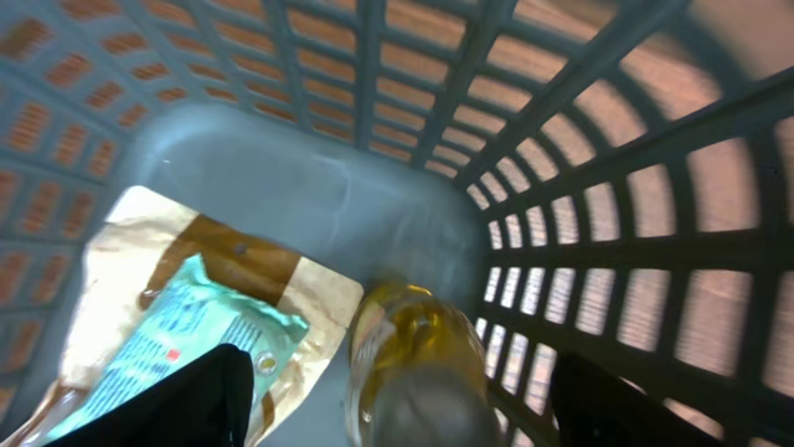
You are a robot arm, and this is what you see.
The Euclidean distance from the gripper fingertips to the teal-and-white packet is 15.6 centimeters.
